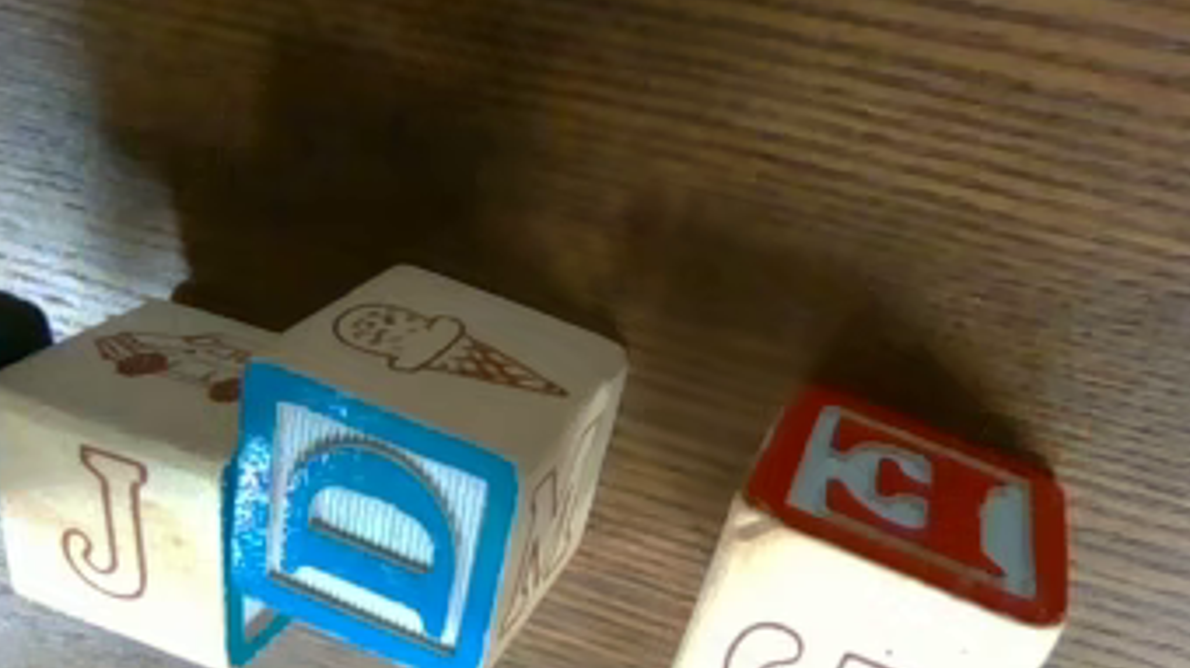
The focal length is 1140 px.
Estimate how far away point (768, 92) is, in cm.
11.2
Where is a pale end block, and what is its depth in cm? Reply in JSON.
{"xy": [110, 417], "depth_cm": 11.9}
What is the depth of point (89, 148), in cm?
14.1
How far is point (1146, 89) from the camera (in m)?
0.10
